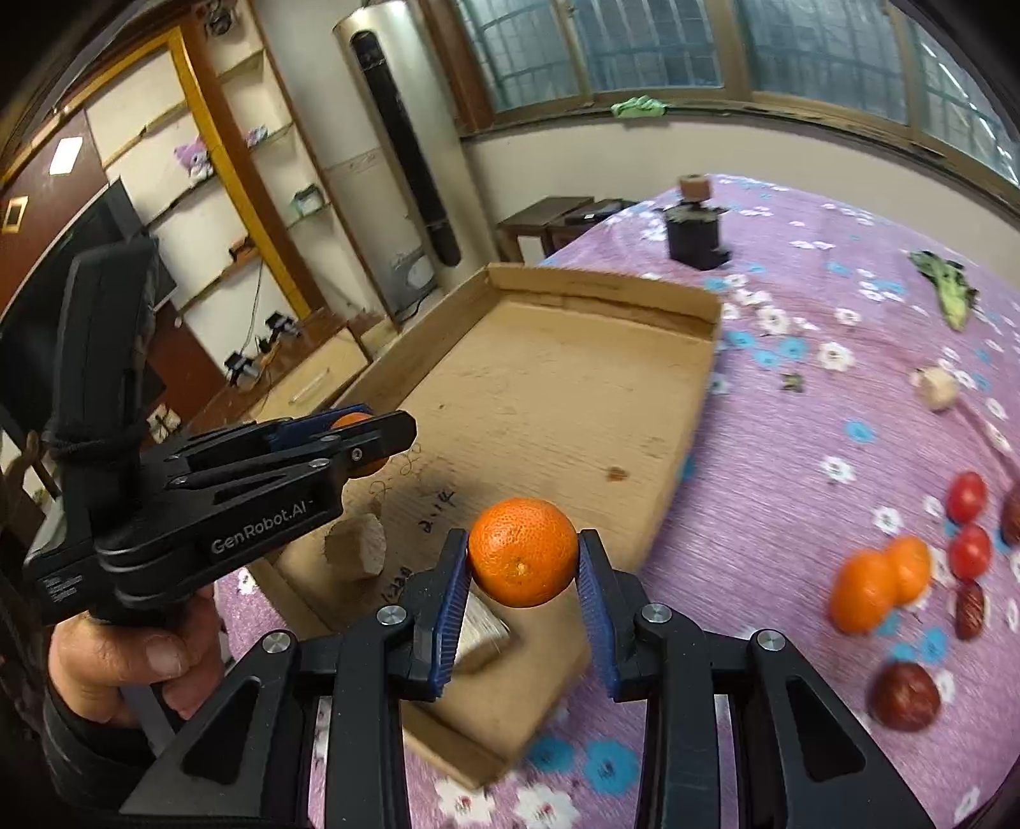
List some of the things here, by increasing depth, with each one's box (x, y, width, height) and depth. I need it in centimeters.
beige food chunk: [454, 592, 57, 81]; 14.1 cm
cardboard box: [251, 265, 469, 523]; 24.9 cm
brown wooden stool: [496, 196, 98, 67]; 135.2 cm

